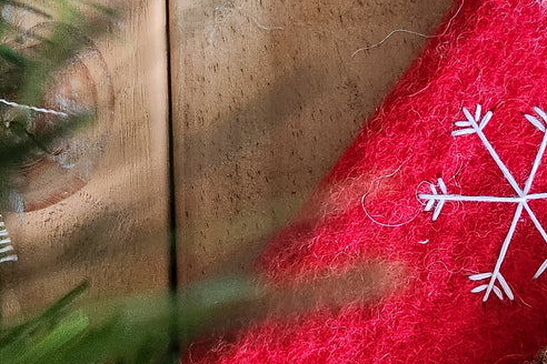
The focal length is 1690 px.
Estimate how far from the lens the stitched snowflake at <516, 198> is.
About 0.41 m.
